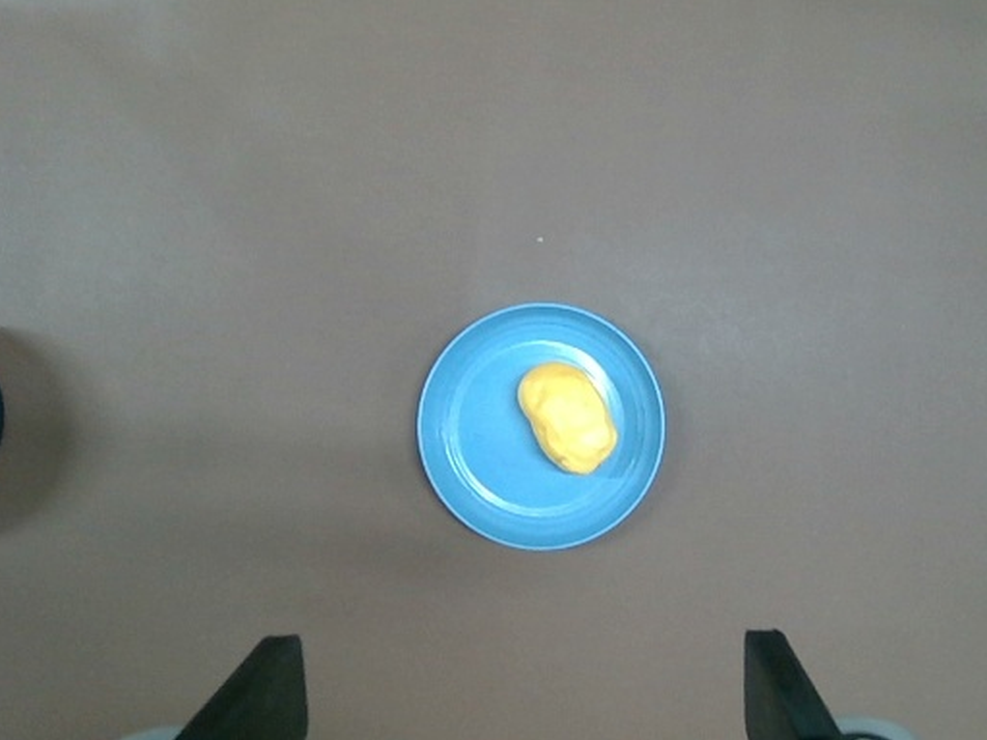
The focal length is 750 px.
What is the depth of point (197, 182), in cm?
60.9
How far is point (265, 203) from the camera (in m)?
0.61
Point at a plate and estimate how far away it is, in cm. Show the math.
Location: (485, 462)
Endpoints: (418, 426), (663, 426)
Size in the image = 663 - 418 = 245 px
Real size ≈ 19.5 cm
Distance from the camera = focal length · real size / size in the image = 750 · 19.5 / 245 = 59.7 cm
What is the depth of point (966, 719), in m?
0.63
